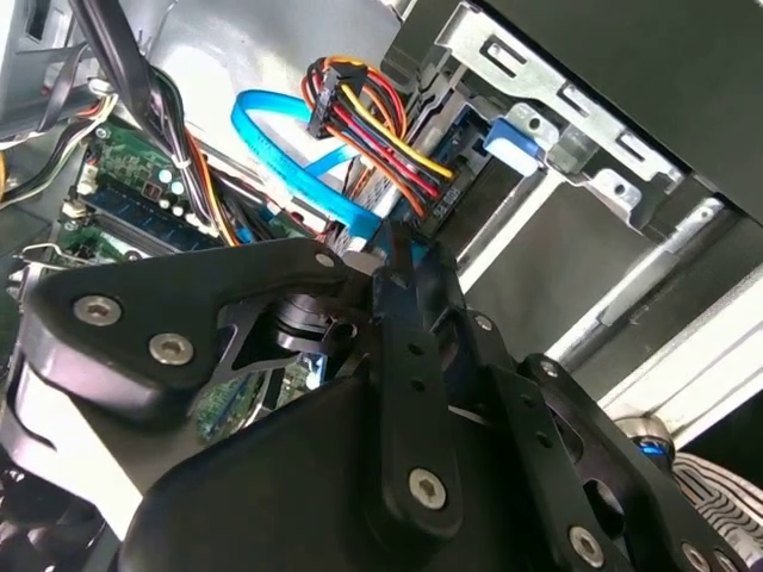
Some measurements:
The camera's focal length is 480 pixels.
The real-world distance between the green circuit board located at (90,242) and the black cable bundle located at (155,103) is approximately 5.8 in.
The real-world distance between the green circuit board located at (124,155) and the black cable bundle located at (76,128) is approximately 1.1 in.
